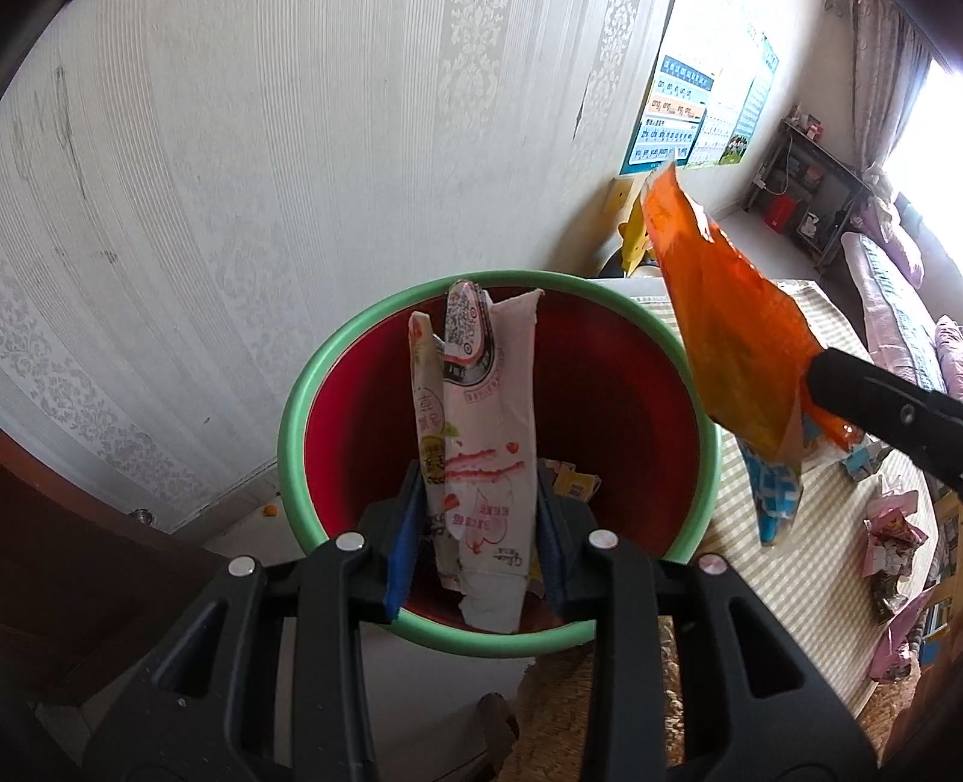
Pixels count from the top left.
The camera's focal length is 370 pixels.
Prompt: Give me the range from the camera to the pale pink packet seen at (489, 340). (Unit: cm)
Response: Around 11.5 cm.

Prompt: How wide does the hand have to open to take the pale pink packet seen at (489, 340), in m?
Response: Somewhere near 0.025 m.

